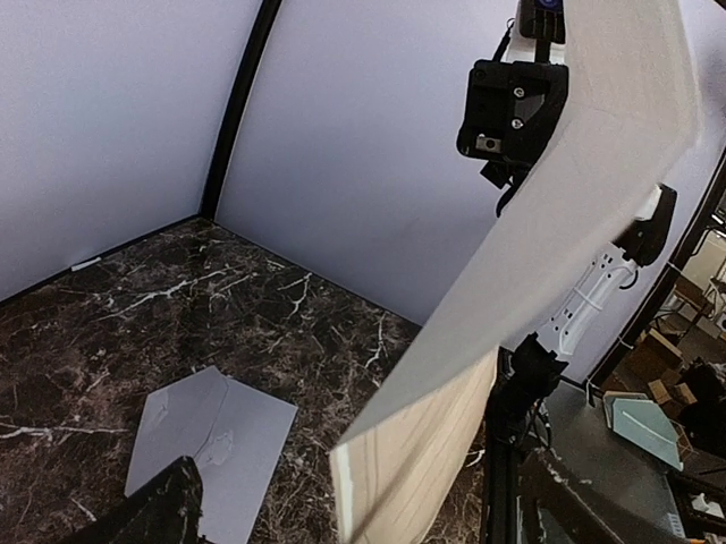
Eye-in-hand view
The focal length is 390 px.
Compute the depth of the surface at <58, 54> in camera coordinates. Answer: 346 mm
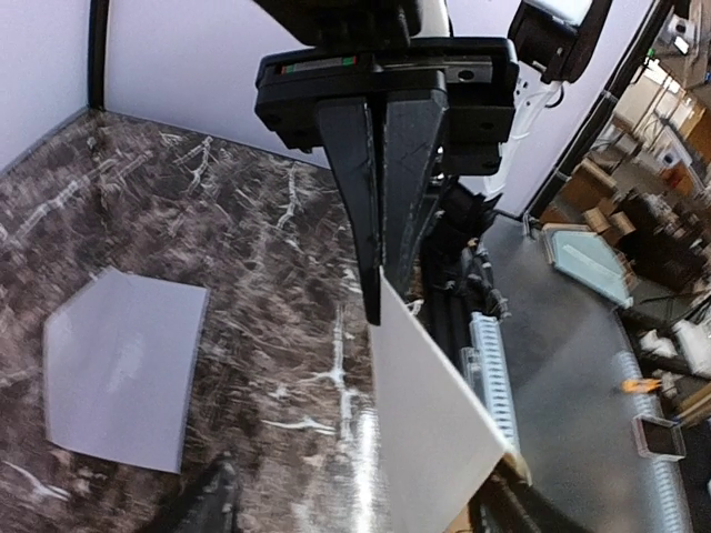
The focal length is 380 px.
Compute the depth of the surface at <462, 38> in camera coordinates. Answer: 119 mm
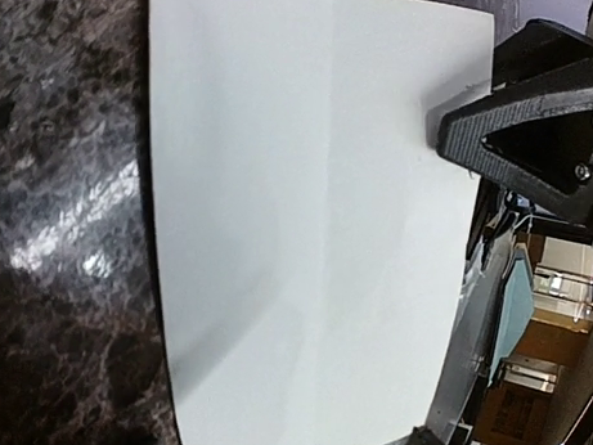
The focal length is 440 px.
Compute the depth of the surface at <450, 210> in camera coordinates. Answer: 171 mm
